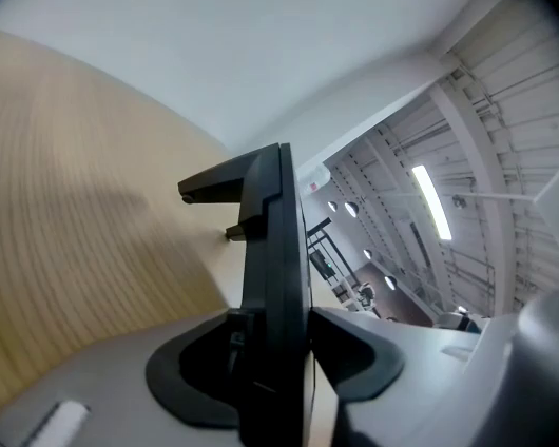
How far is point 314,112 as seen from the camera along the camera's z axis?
29.05 inches

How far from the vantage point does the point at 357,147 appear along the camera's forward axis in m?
3.00

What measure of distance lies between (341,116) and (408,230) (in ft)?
10.08

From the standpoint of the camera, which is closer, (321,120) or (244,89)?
(244,89)

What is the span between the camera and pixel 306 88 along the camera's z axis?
22.80 inches

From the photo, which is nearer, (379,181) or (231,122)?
(231,122)

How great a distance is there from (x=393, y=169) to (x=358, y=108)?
2.16 meters

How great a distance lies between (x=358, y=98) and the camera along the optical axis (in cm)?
69.6

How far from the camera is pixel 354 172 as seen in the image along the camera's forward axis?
3.57 meters

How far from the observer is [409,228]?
104.77 inches

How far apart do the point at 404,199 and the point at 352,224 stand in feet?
4.87

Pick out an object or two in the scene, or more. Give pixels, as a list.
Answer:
- black telephone (272,228)

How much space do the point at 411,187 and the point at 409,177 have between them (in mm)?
159

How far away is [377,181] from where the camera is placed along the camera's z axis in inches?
121.08

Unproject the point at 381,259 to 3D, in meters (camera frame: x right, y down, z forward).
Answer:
(2.722, 0.934, 3.844)

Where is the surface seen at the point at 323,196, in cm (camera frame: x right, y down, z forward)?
(105.6, -65.3, 379.7)

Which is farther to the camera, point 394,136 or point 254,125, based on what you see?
point 394,136

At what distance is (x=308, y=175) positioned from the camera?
1.36 metres
